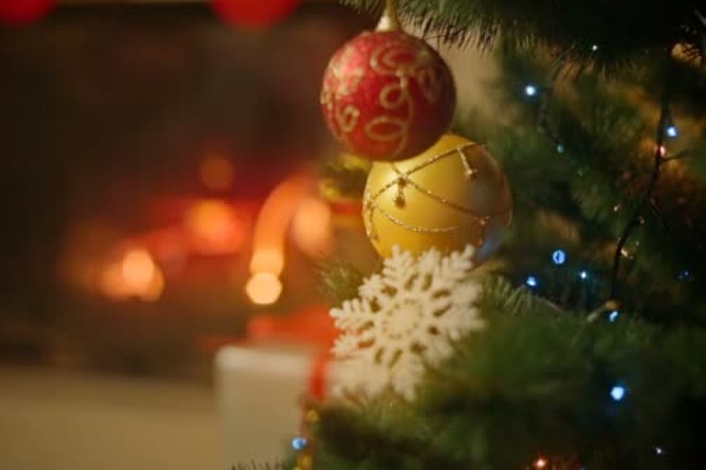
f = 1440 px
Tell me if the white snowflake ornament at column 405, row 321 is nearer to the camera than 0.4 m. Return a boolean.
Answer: false
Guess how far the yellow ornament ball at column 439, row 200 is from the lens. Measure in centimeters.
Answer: about 77.3 cm
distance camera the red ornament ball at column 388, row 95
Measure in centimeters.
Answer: about 74.0 cm
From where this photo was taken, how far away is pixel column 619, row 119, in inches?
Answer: about 33.4 in
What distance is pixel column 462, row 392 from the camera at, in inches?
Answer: about 25.9 in
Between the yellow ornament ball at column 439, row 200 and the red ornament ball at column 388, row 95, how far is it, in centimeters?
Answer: about 6.9 cm
